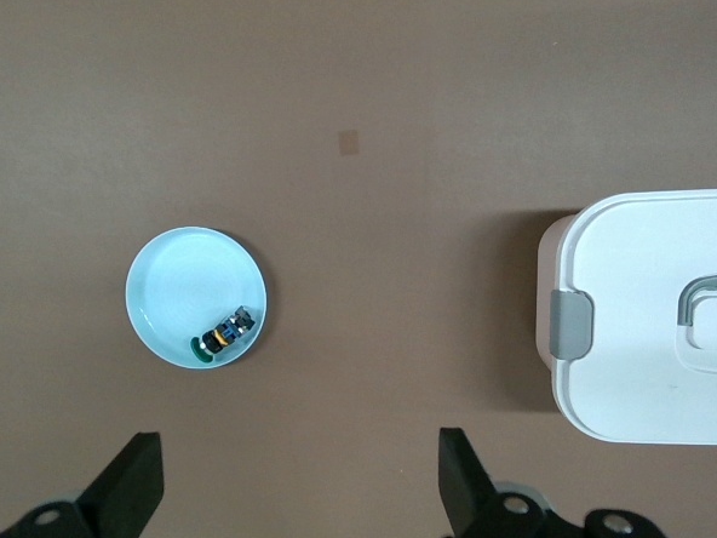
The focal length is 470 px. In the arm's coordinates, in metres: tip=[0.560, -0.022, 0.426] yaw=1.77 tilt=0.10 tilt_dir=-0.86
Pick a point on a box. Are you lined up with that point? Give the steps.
Box: pixel (637, 330)
Spot straight below the gripper: (354, 264)
Error right in the picture ~ 0.265 m
Error up in the picture ~ -0.041 m
Picture right, in the arm's axes = (cos(yaw), sin(yaw)) = (cos(1.77), sin(1.77)) = (-0.198, 0.980)
Picture up, in the arm's axes = (-sin(yaw), cos(yaw)) = (-0.980, -0.198)
Move = error right * picture right + error up * picture up = 0.265 * (-0.198, 0.980) + (-0.041) * (-0.980, -0.198) = (-0.012, 0.268) m
New position = tip + move = (0.560, -0.022) + (-0.012, 0.268) = (0.548, 0.246) m
Distance to move = sqrt((-0.012)**2 + 0.268**2) = 0.268 m
Lined up (within 0.02 m)? 0.268 >= 0.02, so no
